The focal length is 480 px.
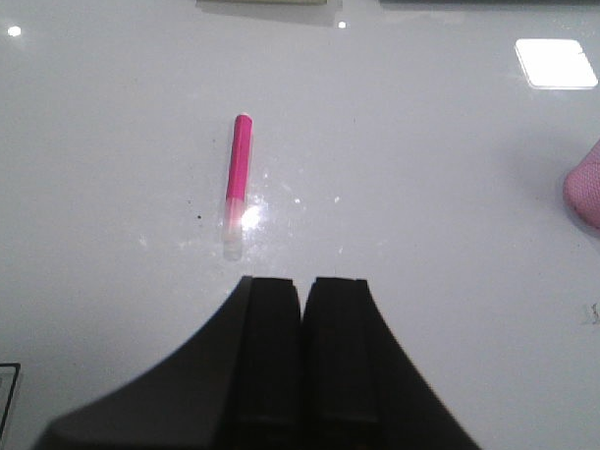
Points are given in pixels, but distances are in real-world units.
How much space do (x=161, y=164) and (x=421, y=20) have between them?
1.095 feet

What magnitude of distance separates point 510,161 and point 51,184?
0.402m

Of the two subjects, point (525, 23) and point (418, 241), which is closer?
point (418, 241)

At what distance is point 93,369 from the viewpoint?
1.097 feet

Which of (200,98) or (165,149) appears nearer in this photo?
(165,149)

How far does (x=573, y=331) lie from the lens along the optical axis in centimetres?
35.8

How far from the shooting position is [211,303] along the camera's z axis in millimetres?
360

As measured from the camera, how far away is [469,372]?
0.341 meters

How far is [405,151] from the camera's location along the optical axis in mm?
438

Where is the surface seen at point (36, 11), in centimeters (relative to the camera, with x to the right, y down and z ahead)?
(-29.0, -23.6, 52.8)

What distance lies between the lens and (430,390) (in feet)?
0.264

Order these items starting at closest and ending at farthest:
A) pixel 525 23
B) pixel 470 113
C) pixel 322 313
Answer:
pixel 322 313
pixel 470 113
pixel 525 23

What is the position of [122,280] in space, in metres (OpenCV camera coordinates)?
(-0.134, 0.042, 0.368)

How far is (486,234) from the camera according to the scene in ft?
1.304

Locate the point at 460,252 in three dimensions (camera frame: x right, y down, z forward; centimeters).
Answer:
(12.9, 2.2, 38.8)

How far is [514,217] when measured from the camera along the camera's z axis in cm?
40.6

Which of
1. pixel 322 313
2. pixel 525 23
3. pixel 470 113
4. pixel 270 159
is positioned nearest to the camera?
pixel 322 313

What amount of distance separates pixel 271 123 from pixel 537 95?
0.882 feet

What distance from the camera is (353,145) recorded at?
0.441m

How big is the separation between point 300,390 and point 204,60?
0.469 meters

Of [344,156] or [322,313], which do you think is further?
[344,156]

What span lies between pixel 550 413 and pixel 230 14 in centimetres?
48.3
